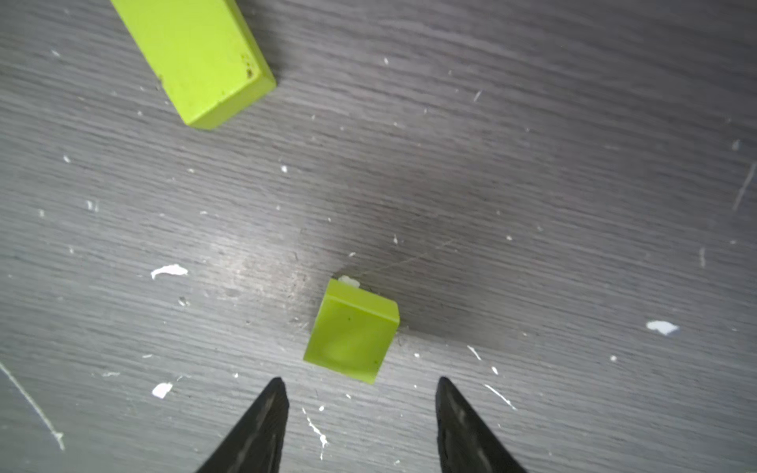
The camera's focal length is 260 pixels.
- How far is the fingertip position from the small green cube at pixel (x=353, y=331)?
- about 2.2 centimetres
